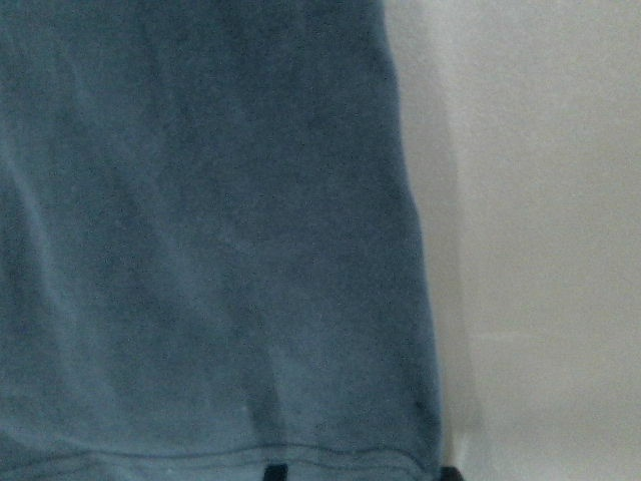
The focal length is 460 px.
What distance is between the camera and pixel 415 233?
134mm

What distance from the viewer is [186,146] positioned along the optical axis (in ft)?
0.456

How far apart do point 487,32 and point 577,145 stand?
38 millimetres

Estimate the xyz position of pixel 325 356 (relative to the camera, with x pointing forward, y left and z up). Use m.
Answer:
(0.144, -0.001, -0.037)

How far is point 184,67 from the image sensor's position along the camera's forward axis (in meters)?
0.135

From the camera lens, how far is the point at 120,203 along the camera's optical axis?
0.484 ft

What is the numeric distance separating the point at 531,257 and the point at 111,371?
13.9 centimetres

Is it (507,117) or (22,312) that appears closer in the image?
(507,117)

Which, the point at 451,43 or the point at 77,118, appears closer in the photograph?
the point at 451,43

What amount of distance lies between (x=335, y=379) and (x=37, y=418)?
0.110m

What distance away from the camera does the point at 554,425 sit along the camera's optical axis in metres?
0.140

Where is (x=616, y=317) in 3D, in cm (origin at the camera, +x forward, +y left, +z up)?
(13.0, -8.3, -2.2)

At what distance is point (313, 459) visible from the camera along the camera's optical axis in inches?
6.12

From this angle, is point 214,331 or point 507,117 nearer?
point 507,117

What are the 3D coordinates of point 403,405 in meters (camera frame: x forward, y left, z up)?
(0.145, -0.025, -0.052)

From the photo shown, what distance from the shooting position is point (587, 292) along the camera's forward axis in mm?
130

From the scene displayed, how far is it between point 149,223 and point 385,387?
0.295ft

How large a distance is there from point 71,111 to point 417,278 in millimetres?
119

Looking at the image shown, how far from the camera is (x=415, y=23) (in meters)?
0.124

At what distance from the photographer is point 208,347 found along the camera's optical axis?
5.97 inches

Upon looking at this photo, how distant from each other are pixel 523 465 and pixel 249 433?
0.290 feet
